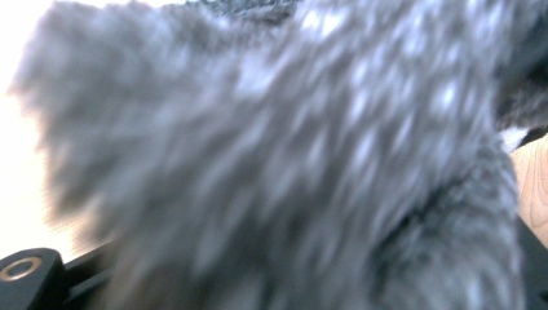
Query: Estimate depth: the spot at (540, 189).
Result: About 0.22 metres from the camera.
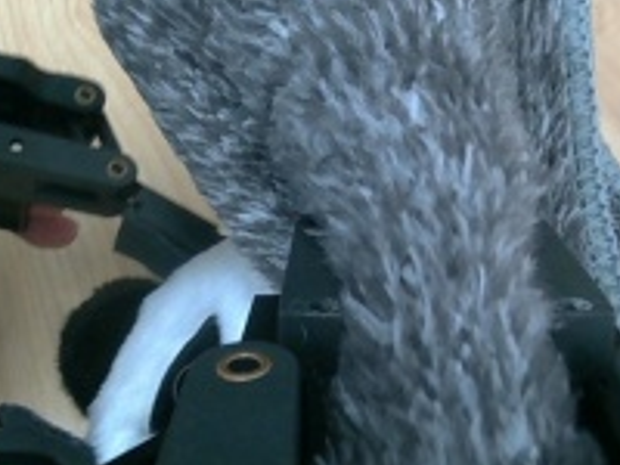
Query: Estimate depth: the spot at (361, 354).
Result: About 0.08 metres from the camera.
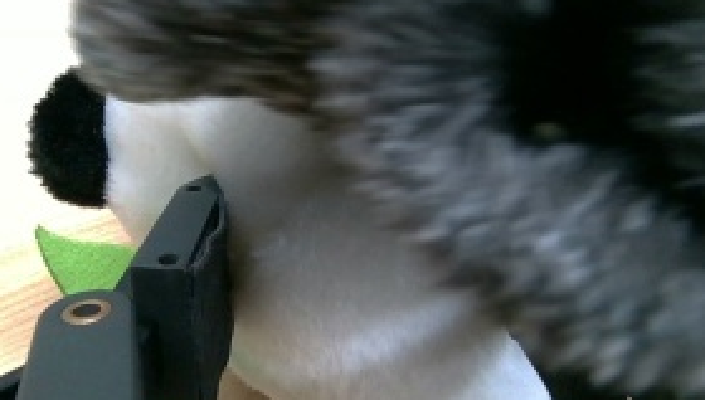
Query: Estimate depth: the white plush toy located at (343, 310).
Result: About 0.09 metres from the camera.
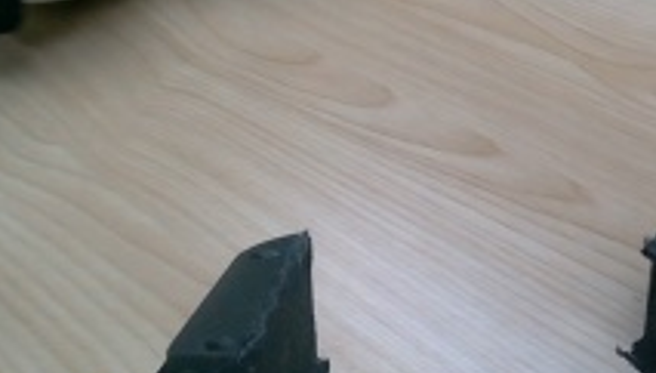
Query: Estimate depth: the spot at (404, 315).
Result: About 0.21 metres from the camera.
